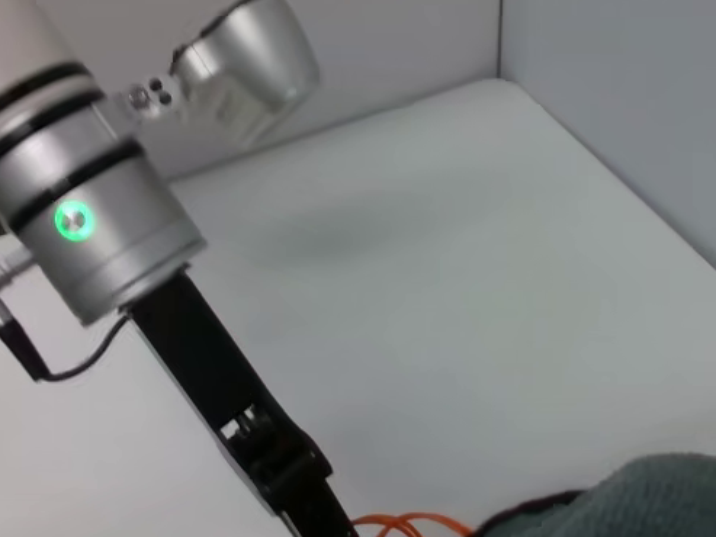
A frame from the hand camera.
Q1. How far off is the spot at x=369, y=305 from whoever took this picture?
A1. I'd say 50.6 cm.

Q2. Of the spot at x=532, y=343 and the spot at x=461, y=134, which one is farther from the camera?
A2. the spot at x=461, y=134

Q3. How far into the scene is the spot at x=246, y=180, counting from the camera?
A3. Roughly 58.4 cm from the viewpoint.

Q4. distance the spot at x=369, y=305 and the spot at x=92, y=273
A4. It comes to 26.6 cm.

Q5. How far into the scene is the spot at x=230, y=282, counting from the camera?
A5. Looks like 53.0 cm.

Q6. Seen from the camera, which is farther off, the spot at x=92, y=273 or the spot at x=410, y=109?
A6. That would be the spot at x=410, y=109.

